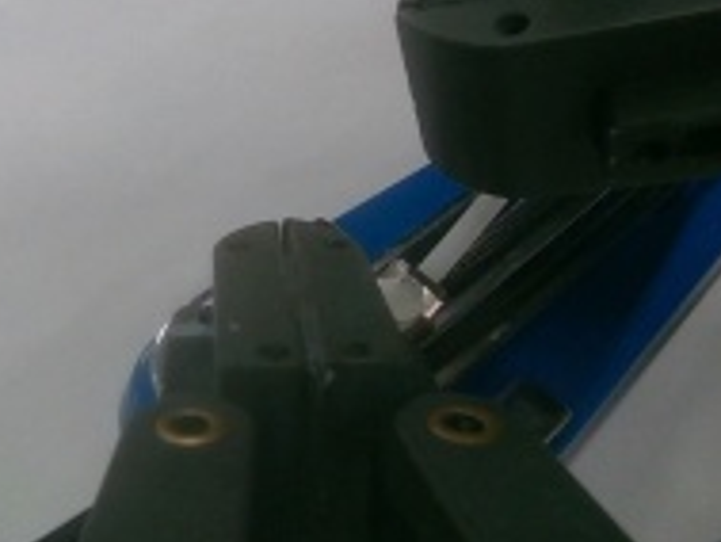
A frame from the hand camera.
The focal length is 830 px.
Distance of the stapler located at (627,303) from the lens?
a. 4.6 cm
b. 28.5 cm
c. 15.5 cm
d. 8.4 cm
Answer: c
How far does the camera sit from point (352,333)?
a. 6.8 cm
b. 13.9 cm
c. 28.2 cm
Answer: a
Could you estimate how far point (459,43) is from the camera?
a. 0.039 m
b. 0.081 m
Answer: b
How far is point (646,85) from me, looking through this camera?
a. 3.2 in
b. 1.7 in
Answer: a
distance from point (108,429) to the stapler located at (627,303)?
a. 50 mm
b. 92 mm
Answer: b
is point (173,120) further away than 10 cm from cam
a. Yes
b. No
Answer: a
